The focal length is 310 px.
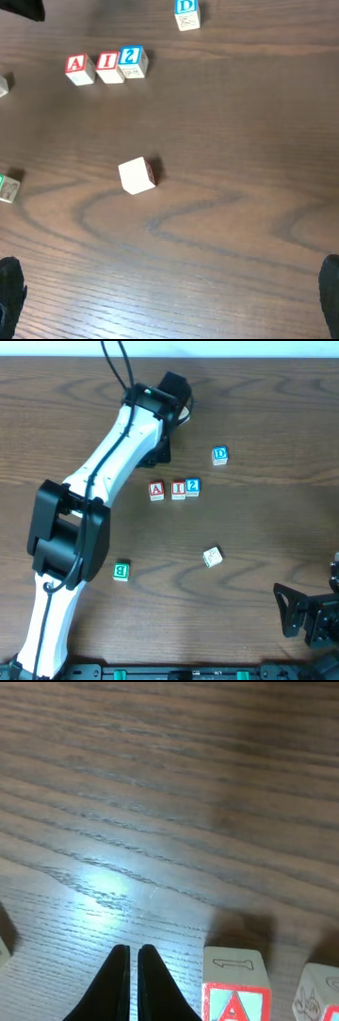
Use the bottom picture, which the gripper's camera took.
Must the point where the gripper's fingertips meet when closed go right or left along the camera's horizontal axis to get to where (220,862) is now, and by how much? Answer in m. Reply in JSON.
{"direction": "right", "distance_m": 0.037}

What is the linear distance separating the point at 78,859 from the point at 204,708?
98mm

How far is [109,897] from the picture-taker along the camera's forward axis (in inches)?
6.61

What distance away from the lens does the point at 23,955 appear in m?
0.185

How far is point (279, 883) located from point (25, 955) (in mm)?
157

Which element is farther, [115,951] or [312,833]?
[312,833]

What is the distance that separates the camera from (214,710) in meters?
0.139

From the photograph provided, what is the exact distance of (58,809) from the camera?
6.23 inches

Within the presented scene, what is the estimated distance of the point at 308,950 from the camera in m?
0.163

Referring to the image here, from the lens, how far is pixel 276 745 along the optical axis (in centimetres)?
14.0

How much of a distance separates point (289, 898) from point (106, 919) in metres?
0.096

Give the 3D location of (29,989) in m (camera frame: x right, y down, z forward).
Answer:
(-0.093, 0.092, 0.192)

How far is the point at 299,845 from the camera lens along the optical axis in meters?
0.150

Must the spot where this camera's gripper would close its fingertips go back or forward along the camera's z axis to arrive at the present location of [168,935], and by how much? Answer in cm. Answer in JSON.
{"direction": "forward", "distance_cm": 7.6}

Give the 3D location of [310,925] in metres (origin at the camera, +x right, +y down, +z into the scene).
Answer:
(0.068, 0.036, 0.160)

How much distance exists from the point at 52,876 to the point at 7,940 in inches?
2.30

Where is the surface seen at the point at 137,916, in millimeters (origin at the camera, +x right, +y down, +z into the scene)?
(-18, 36, 169)

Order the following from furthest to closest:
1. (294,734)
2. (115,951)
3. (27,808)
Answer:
1. (27,808)
2. (294,734)
3. (115,951)

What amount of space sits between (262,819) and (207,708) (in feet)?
0.186

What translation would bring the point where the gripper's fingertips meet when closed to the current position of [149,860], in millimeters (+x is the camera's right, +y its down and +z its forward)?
(2, -29, 66)

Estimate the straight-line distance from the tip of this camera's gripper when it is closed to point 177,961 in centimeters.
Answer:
8.6

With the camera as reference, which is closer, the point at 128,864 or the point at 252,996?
the point at 252,996

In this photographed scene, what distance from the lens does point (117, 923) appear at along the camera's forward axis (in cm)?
17.2

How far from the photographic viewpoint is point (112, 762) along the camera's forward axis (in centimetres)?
14.9

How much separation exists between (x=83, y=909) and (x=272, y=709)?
0.137m

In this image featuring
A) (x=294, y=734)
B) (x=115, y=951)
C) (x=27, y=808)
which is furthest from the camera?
(x=27, y=808)
